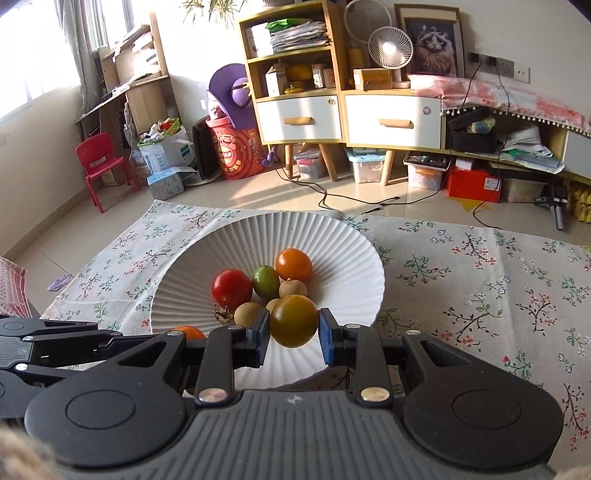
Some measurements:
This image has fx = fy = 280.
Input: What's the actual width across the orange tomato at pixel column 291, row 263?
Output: 3.4 cm
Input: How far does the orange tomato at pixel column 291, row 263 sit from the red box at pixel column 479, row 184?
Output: 96.5 cm
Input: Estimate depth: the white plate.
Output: 23.1 cm
